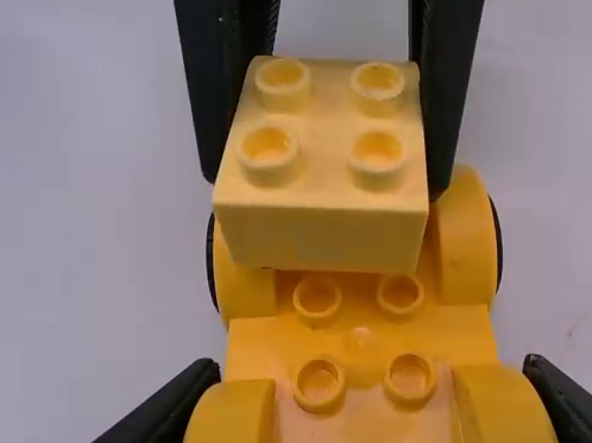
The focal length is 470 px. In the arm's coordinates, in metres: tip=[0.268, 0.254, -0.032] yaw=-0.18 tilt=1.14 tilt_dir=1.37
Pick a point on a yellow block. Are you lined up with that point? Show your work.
Yellow block: at (320, 189)
Spot straight below the gripper: (368, 384)
Error right in the picture ≈ -0.010 m
Error up in the picture ≈ 0.014 m
Picture right, in the arm's axes = (cos(yaw), sin(yaw)) = (cos(-0.18), sin(-0.18)) = (0.984, -0.179)
Picture up, in the arm's axes = (-sin(yaw), cos(yaw)) = (0.179, 0.984)
Move = error right × picture right + error up × picture up = -0.010 × (0.984, -0.179) + 0.014 × (0.179, 0.984) = (-0.007, 0.016) m
Goal = tip + move = (0.268, 0.254) + (-0.007, 0.016) = (0.261, 0.270) m
Length of the move = √((-0.007)² + 0.016²) = 0.017 m
Lined up (within 0.02 m)? 0.017 < 0.02, so yes
